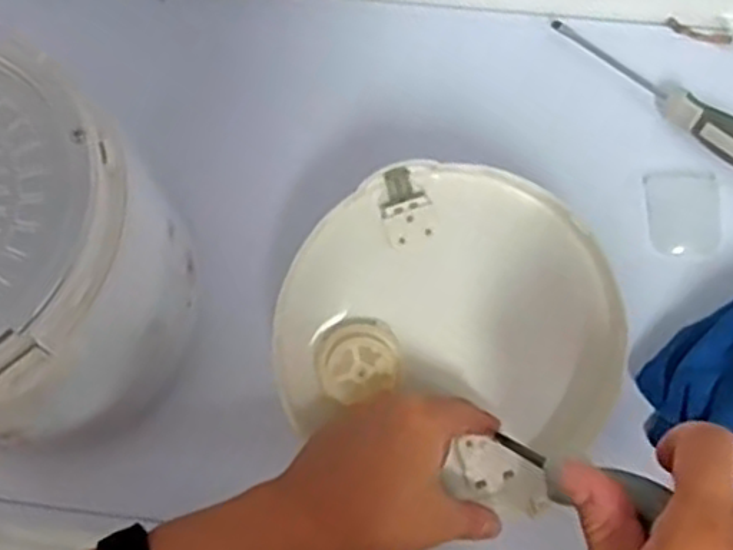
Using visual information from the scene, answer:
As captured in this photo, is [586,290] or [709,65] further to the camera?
[709,65]

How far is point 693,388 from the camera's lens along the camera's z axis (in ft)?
1.704

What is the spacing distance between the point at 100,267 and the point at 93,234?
0.016 m

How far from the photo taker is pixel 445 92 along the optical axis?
64.0cm

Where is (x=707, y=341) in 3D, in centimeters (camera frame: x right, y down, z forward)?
(20.7, 4.0, 53.0)

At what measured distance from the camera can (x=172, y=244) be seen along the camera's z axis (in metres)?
0.519

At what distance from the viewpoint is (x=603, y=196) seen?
1.993ft

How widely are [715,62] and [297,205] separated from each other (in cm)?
32.2

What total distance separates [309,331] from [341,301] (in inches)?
1.03

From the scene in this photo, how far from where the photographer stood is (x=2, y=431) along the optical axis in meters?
0.457

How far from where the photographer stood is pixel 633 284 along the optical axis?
1.937ft

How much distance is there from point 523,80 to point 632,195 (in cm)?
11.6

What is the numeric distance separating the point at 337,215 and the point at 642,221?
0.222 metres

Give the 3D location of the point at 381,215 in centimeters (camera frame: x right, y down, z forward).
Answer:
(0.9, -3.5, 52.7)

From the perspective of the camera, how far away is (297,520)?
0.441 m

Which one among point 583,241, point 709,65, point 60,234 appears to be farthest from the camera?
point 709,65

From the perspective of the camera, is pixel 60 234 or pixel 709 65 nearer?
pixel 60 234

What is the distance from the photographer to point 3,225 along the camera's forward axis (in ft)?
1.393

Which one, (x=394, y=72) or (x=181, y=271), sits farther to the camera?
(x=394, y=72)

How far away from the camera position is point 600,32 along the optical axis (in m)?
0.656

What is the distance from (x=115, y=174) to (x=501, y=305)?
0.241m

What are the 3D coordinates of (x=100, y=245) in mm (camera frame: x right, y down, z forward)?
(-125, -14, 420)

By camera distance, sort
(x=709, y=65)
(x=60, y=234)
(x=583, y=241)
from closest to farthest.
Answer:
(x=60, y=234) → (x=583, y=241) → (x=709, y=65)
